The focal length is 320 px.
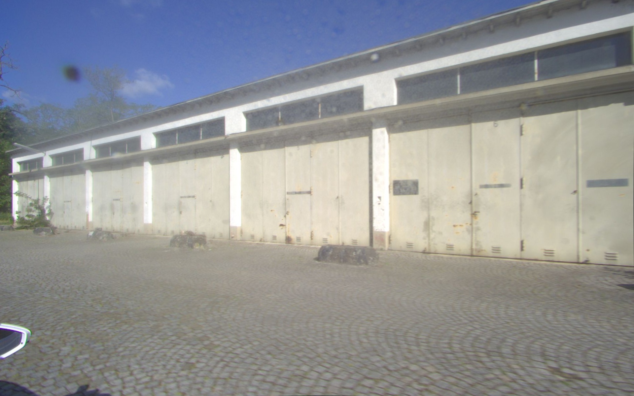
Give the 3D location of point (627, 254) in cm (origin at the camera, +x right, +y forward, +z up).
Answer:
(643, 673, -101)

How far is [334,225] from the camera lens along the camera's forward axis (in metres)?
10.4

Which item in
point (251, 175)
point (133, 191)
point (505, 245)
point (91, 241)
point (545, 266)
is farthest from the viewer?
point (133, 191)

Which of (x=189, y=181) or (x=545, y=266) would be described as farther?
(x=189, y=181)

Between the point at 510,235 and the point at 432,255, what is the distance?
1.92m

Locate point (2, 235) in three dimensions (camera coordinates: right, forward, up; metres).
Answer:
(-16.21, 16.70, -1.56)

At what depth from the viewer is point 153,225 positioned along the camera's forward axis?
51.7ft

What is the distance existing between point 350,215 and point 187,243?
5.37 metres

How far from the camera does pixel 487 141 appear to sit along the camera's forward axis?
8144 mm

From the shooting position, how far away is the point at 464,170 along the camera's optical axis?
27.6 ft

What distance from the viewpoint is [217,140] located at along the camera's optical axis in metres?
12.8

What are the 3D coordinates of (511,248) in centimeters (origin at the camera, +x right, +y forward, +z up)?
(469, 785, -104)

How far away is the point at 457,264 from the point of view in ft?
25.7

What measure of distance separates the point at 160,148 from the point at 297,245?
834 cm

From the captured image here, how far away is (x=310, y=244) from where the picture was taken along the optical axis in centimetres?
1090

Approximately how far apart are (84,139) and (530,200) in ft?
74.4

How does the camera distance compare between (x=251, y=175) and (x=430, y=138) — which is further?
(x=251, y=175)

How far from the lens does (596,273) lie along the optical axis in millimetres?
6486

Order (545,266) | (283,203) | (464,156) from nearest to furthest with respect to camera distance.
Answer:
(545,266)
(464,156)
(283,203)

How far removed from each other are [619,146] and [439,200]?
377 cm

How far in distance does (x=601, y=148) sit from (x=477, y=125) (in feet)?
8.29

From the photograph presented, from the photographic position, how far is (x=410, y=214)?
9138 millimetres

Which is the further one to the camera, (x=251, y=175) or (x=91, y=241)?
(x=91, y=241)
